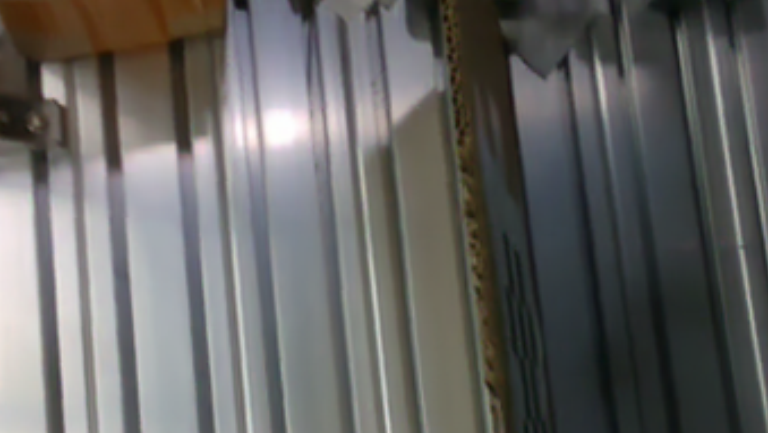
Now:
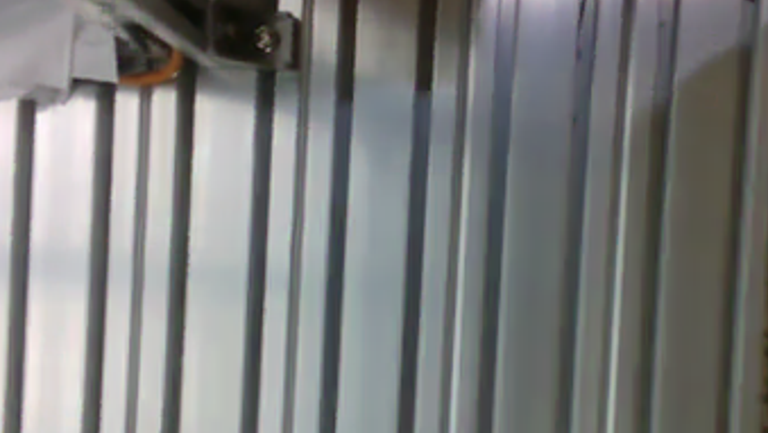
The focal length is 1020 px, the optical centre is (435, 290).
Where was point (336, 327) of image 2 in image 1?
[135, 367]
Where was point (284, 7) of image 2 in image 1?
[49, 96]
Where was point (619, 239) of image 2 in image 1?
[371, 255]
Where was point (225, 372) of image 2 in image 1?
[34, 426]
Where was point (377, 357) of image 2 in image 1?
[177, 387]
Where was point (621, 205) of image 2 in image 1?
[367, 227]
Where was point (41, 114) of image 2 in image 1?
out of view
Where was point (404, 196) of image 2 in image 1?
[181, 244]
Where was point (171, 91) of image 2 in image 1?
out of view
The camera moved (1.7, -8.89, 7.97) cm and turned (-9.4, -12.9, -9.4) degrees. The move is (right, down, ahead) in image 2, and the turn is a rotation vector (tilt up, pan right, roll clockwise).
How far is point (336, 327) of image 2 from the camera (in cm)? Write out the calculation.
In image 1: (135, 367)
Lens distortion: small
Corrected for the turn = (135, 367) rotated by (9.4, 12.9, 9.4) degrees = (377, 170)
Parallax in y = 170 - 327 = -157 px
Pixels from centre = 170 - 290 = -120 px
Depth = (focal length × move down - pixels from centre × move ahead) / parallax = (1020 × (-8.89) - (-120) × 7.97) / (-157) = (-9067.8 - (-956.4)) / (-157) = -8111.4 / (-157) = 51.7 cm
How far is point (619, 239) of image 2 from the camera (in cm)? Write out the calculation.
In image 1: (371, 255)
Lens distortion: small
Corrected for the turn = (371, 255) rotated by (9.4, 12.9, 9.4) degrees = (624, 92)
Parallax in y = 92 - 239 = -147 px
Pixels from centre = 92 - 290 = -198 px
Depth = (focal length × move down - pixels from centre × move ahead) / parallax = (1020 × (-8.89) - (-198) × 7.97) / (-147) = (-9067.8 - (-1578.06)) / (-147) = -7489.74 / (-147) = 51.0 cm
